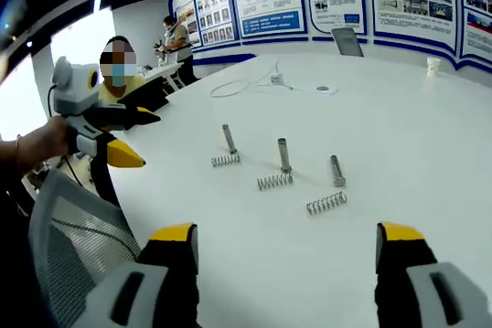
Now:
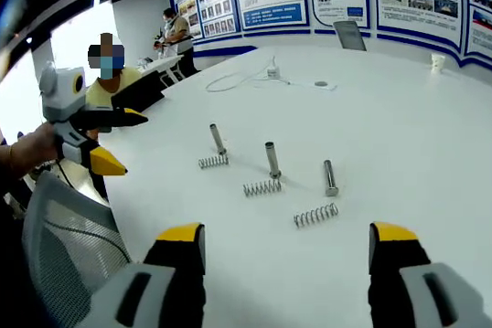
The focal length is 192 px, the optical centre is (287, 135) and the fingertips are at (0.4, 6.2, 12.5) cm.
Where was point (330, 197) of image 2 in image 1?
[338, 187]
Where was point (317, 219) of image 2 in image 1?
[328, 207]
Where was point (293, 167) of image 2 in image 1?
[301, 163]
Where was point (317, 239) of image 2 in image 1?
[326, 230]
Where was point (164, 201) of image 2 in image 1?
[177, 198]
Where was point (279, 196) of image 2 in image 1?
[290, 189]
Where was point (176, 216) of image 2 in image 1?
[190, 212]
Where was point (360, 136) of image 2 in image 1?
[362, 134]
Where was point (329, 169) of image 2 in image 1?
[335, 163]
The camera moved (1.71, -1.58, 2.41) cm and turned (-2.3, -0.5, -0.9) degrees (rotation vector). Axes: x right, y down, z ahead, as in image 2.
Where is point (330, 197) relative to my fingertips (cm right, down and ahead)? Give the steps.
Match in image 1: (338, 187)
Lens distortion: too large to triangulate
Depth ≈ 23.6 cm
Right of the camera ≈ 5.6 cm
Down from the camera ≈ 8.1 cm
From the fingertips = (right, down, depth) - fingertips = (5.6, 8.1, 23.6) - (0.4, 6.2, 12.5) = (5.2, 1.9, 11.1) cm
Would the fingertips close on that exact spot? no
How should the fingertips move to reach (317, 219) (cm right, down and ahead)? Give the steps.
Match in image 1: (328, 207)
Lens distortion: too large to triangulate
Depth ≈ 20.9 cm
Right of the camera ≈ 3.5 cm
Down from the camera ≈ 9.9 cm
From the fingertips = (right, down, depth) - fingertips = (3.5, 9.9, 20.9) - (0.4, 6.2, 12.5) = (3.1, 3.7, 8.4) cm
Would the fingertips close on that exact spot? no
